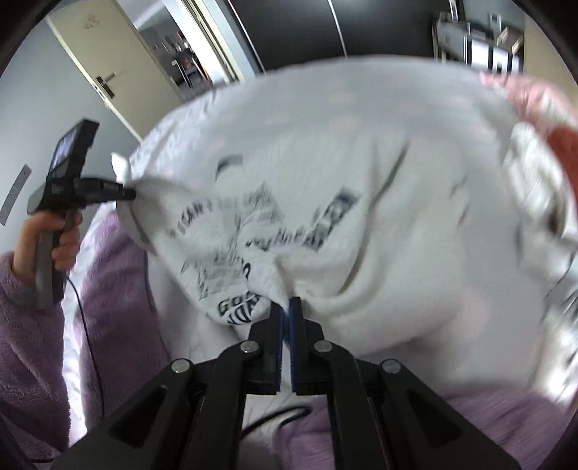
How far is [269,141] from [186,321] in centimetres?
39.2

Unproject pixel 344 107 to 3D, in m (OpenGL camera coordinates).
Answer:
(0.138, 0.325, -0.442)

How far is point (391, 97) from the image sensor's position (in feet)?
1.361

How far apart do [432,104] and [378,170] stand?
0.318m

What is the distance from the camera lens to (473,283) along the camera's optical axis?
200 millimetres

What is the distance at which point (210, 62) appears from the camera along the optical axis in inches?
85.34

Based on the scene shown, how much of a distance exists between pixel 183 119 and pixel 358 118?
0.780 metres

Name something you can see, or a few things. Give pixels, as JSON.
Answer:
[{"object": "sweatshirt", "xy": [361, 203]}]

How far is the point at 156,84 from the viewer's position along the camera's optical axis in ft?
4.617

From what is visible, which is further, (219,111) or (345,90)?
(219,111)

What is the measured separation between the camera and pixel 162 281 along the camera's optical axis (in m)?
0.359

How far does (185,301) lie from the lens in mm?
321

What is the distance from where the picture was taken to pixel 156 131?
884mm

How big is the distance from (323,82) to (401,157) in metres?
0.439

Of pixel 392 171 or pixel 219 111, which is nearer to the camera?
pixel 392 171

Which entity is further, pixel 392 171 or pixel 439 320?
pixel 392 171

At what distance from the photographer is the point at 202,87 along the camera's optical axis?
109.80 inches

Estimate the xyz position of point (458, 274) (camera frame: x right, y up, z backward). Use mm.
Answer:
(203, -35, -202)
